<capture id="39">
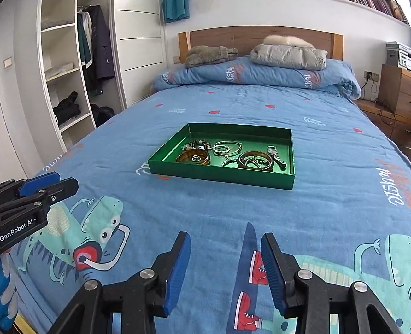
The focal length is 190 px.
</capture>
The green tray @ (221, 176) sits 0.367 m from the camera.
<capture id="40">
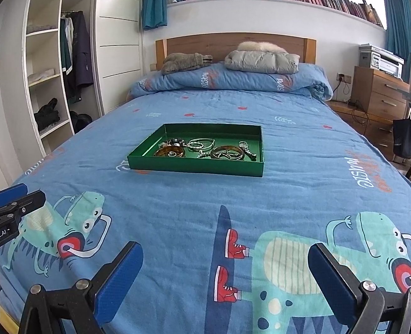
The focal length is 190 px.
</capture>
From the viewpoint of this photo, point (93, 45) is 1.195 m away.
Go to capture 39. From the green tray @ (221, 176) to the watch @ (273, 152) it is 0.149 m.
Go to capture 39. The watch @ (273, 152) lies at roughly 0.428 m from the camera.
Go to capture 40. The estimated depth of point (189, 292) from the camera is 0.194 m.
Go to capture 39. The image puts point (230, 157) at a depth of 0.450 m.
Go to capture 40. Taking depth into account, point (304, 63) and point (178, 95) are 1.080 m apart.
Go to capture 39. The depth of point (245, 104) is 0.836 m.
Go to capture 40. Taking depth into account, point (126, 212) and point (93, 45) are 1.631 m apart.
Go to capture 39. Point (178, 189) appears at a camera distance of 0.372 m.
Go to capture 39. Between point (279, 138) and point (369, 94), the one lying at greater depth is point (369, 94).
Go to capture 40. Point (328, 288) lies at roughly 0.065 m from the camera.
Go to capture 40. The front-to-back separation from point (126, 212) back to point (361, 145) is 0.191 m.
